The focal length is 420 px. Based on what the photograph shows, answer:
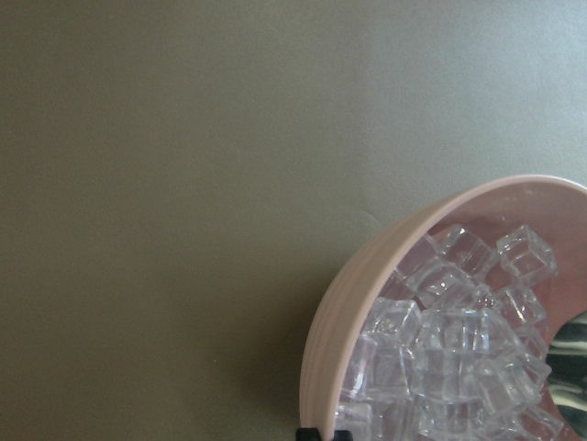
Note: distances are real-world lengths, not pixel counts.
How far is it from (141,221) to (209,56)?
95 mm

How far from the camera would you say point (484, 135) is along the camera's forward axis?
0.932ft

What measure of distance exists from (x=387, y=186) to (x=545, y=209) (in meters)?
0.086

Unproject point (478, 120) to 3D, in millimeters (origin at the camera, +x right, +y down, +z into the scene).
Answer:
(120, -66, 283)

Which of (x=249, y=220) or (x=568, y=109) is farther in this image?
(x=568, y=109)

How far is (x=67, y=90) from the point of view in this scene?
0.205 meters

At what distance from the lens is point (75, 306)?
0.674 feet

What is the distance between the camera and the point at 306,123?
0.244 metres

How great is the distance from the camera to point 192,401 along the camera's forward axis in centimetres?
22.3

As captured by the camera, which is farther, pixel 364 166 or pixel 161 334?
pixel 364 166

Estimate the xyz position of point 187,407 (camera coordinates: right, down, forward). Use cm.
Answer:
(-5.8, 9.8, 22.2)

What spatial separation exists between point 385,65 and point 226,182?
123mm

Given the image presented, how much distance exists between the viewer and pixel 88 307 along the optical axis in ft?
0.680

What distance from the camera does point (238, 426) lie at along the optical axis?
23.0 centimetres

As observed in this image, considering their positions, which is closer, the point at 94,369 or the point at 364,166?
the point at 94,369

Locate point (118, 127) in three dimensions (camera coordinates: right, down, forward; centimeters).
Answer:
(-9.0, -4.6, 21.2)

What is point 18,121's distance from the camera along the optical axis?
198mm

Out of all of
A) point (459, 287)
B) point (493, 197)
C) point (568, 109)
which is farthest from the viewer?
point (568, 109)

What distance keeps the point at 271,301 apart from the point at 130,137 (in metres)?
0.114

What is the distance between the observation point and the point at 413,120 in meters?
0.266

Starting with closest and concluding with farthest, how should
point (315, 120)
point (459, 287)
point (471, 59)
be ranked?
point (459, 287)
point (315, 120)
point (471, 59)

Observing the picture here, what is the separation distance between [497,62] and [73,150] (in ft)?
0.885

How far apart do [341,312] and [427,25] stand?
209 millimetres
